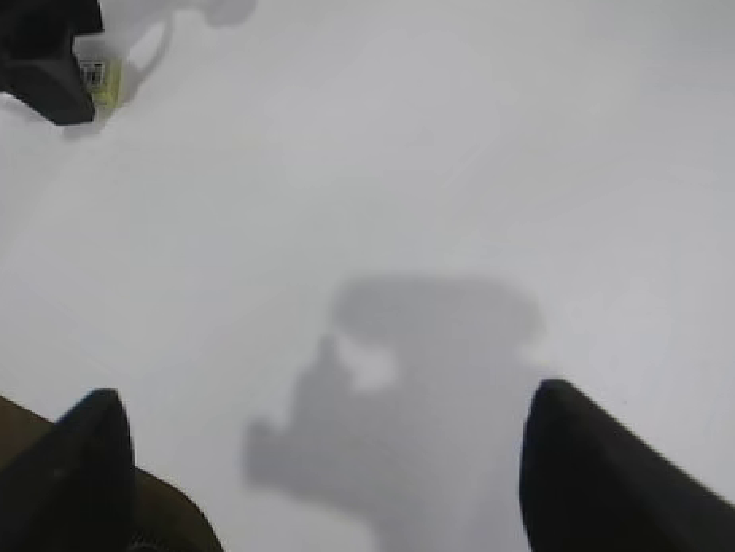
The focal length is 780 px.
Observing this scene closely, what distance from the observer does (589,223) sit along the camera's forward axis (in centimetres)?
35.3

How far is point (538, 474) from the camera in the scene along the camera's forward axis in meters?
0.114

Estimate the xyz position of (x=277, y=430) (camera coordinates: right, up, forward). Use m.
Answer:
(-0.038, -0.064, 0.324)

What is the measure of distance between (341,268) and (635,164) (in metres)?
0.143

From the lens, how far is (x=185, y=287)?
0.350 metres

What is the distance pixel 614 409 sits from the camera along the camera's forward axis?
32.1cm

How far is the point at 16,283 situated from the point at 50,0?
0.129 m

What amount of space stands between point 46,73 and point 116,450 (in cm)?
24.7

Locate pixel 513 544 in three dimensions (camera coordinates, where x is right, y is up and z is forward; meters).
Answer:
(0.056, -0.103, 0.303)

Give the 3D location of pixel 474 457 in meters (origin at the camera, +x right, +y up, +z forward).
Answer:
(0.043, -0.073, 0.316)

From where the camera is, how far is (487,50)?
1.293 feet

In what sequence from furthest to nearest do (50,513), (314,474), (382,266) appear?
(382,266)
(314,474)
(50,513)

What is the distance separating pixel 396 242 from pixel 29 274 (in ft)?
0.558

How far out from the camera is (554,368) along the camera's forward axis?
0.329 metres

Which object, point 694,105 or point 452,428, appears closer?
point 452,428

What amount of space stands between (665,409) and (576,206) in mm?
96

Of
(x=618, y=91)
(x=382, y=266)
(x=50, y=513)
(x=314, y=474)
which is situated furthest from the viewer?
(x=618, y=91)

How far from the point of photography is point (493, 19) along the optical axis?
1.316ft

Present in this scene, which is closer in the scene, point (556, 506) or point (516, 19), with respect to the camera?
point (556, 506)

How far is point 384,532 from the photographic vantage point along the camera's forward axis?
12.09 inches

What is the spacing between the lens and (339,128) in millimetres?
380

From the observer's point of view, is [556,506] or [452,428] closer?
[556,506]

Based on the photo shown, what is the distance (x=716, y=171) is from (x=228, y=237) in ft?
0.733
